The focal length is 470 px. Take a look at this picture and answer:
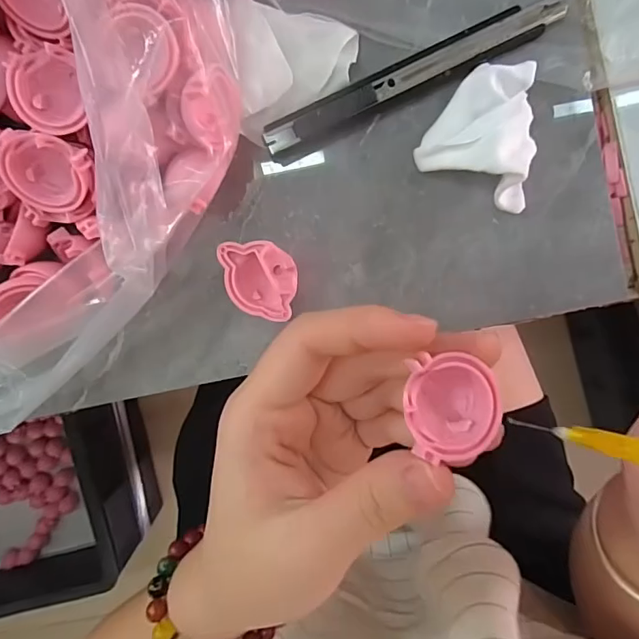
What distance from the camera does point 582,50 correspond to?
0.183 metres

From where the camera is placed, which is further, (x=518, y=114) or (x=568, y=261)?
(x=568, y=261)

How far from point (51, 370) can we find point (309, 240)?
0.363 feet

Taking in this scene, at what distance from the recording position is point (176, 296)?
206 mm

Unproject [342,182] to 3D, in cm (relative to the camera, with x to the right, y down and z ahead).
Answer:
(1.0, -6.0, 19.7)

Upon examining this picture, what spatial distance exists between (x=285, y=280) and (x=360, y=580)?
0.202 m

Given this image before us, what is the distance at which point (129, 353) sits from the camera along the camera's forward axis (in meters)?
0.209

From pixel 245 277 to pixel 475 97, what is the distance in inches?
4.72

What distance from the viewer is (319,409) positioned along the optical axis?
0.174 meters

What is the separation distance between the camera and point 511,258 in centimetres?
20.0

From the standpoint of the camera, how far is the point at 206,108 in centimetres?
15.0

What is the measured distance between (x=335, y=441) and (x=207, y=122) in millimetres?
124

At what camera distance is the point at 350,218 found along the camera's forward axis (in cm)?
19.9

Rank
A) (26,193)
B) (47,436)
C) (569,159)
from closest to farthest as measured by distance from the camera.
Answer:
(26,193), (569,159), (47,436)

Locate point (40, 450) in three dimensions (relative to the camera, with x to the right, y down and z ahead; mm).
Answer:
(-490, 221, 876)

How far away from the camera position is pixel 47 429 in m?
0.869

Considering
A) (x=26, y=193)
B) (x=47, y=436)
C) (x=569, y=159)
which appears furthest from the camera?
(x=47, y=436)

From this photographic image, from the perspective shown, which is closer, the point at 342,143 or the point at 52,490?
the point at 342,143

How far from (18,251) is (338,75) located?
0.143 m

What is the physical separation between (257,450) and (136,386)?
81 mm

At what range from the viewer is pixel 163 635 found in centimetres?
20.6

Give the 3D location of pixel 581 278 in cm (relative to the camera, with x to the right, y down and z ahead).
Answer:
(11.4, -1.9, 20.1)

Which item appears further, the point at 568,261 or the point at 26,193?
the point at 568,261
